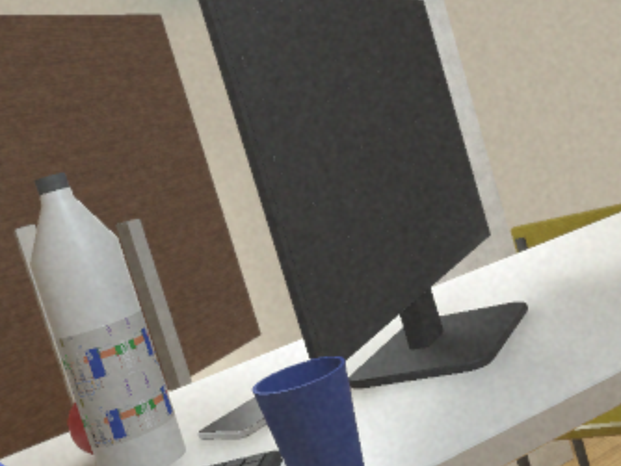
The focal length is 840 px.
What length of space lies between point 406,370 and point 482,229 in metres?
0.363

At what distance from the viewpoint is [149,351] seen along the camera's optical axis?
2.846 feet

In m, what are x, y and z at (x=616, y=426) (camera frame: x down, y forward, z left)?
(0.407, 1.728, -0.642)

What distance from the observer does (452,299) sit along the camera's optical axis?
1.202m

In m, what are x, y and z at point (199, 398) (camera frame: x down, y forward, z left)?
(0.212, 1.094, 0.141)

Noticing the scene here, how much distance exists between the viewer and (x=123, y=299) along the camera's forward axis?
850 millimetres

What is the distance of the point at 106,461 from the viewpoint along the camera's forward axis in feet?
2.788

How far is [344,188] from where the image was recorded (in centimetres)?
82.9

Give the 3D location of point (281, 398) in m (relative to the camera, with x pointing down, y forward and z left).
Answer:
(0.119, 0.608, 0.020)

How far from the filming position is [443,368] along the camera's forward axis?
0.858 meters

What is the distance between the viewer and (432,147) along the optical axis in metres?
1.077

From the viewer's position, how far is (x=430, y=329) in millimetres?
964

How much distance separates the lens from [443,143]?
111.9 centimetres
